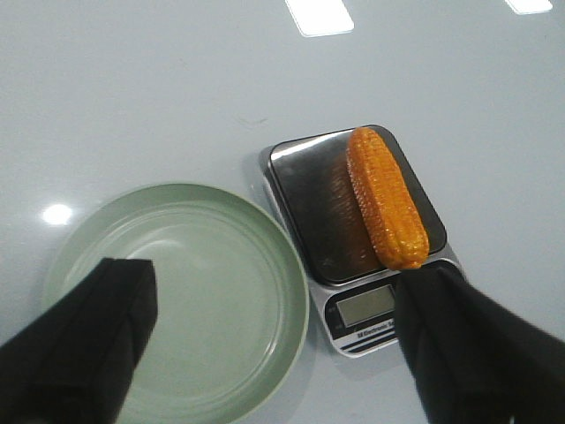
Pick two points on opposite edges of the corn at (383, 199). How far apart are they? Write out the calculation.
Real span ≈ 4.2 cm
Edges: (360, 208), (407, 190)
Apparent span = √((407 - 360)² + (208 - 190)²) = 50 px
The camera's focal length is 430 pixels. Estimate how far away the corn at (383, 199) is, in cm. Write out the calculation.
Depth = focal length × real span / apparent span = 430 × 4.2 / 50 = 36.1 cm
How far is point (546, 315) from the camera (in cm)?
42.6
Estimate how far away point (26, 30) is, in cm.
45.7
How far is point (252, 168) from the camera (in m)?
0.434
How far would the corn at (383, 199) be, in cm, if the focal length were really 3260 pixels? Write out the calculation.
Depth = focal length × real span / apparent span = 3260 × 4.2 / 50 = 273.8 cm
